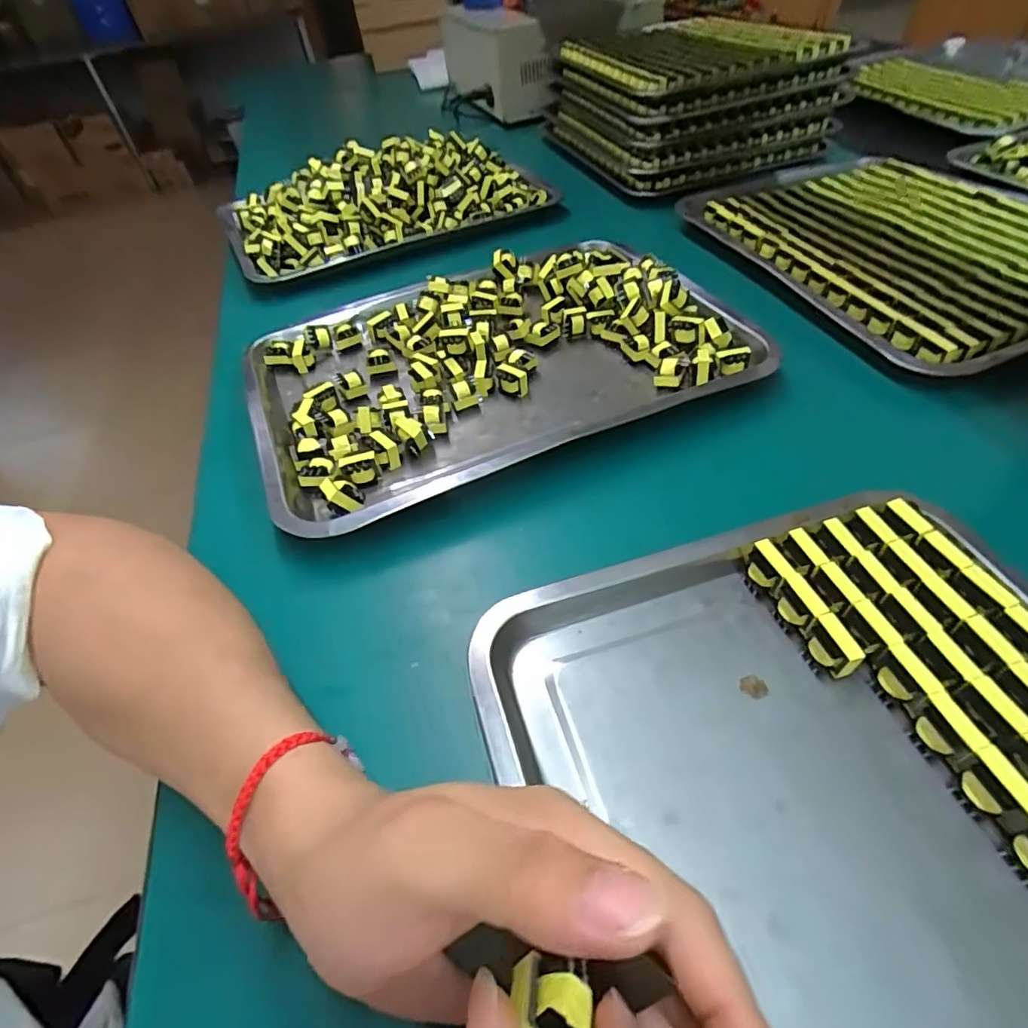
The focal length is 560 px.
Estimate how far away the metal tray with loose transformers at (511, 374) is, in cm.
45.2
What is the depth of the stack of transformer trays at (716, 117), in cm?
78.7
